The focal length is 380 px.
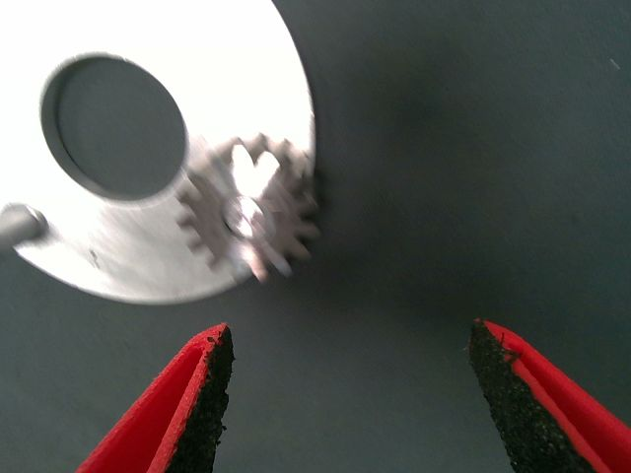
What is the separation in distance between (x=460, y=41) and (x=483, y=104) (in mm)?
22

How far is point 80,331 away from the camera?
0.570 feet

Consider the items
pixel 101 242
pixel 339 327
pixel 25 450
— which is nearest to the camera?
pixel 101 242

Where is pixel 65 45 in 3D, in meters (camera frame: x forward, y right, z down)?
(0.117, -0.079, -0.062)

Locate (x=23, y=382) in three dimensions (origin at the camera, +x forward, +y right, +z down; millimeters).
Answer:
(188, -147, 70)

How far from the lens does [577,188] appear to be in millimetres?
141

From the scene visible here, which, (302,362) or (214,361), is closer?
(214,361)

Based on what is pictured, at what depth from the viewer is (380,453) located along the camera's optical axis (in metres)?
0.204

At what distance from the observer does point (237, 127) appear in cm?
12.6

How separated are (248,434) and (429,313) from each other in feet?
0.380

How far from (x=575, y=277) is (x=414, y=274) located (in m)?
0.067

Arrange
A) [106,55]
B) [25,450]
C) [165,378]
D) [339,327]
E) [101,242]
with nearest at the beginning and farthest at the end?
[165,378] → [106,55] → [101,242] → [339,327] → [25,450]

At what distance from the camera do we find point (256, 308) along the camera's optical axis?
166mm

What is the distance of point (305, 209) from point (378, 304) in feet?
0.184

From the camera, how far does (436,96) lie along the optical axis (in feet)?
0.420

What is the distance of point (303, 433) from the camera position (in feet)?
0.652

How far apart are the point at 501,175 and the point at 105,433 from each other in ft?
0.752

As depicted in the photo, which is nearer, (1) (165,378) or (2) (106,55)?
(1) (165,378)

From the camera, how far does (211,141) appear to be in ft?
0.419

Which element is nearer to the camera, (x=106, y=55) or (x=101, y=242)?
(x=106, y=55)

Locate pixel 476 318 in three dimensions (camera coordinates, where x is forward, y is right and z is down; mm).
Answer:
(166, 70, 33)

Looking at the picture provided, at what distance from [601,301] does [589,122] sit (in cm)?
7.8

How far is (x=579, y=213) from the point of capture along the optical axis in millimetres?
145
